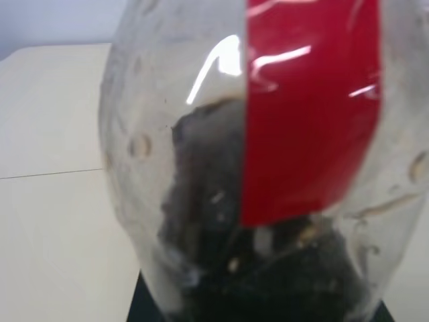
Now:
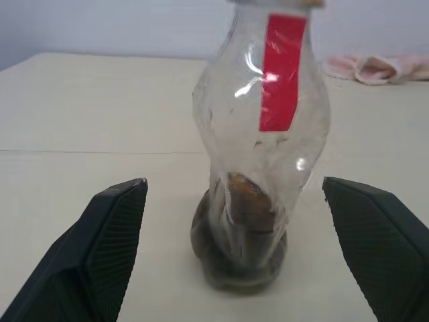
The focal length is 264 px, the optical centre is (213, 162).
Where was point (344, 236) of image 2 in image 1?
on the gripper
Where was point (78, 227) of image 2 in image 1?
on the gripper
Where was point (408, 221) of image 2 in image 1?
on the gripper
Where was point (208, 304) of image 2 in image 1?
out of view
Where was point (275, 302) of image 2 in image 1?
out of view
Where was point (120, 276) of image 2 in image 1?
on the gripper
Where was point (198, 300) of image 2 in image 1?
out of view
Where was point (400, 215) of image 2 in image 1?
on the gripper
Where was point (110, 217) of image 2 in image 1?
on the gripper
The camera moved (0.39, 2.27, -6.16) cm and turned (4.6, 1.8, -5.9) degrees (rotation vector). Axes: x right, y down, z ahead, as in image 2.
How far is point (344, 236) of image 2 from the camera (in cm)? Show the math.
Match in image 1: it moves with the camera, so can't triangulate
Estimated depth ≈ 8.7 cm
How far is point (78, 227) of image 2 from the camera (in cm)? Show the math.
Match in image 1: it moves with the camera, so can't triangulate
Estimated depth ≈ 6.4 cm
